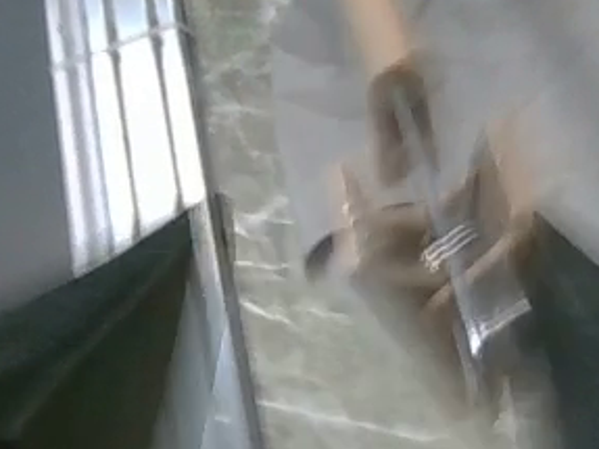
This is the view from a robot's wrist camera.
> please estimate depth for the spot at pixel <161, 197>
48.3 cm.
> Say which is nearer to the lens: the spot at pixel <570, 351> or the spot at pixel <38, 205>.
The spot at pixel <570, 351>.
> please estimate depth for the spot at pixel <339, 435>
43.0 cm.
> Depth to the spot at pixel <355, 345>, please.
43.0 cm.
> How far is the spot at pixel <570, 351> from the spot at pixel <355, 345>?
34.2 cm.
